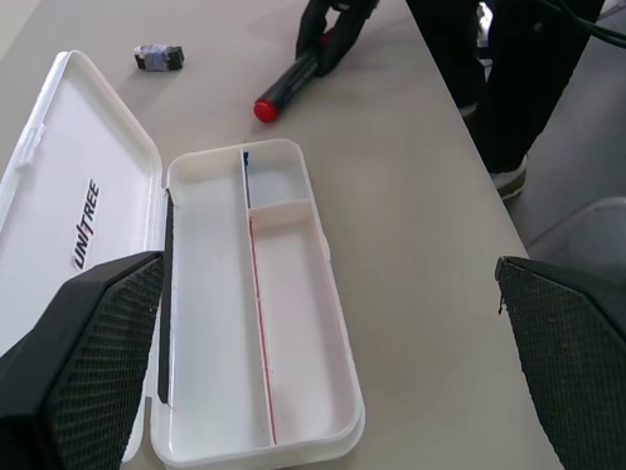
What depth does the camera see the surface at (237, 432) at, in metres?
It's about 0.199 metres away.
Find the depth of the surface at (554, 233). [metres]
I'd say 0.458 metres.
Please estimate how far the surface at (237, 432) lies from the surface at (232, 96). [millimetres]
approx 281 millimetres
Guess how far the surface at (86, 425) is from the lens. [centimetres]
Depth: 6.4 centimetres.
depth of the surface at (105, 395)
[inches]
Approximately 2.7 inches.
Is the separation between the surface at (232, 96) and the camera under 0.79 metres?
yep
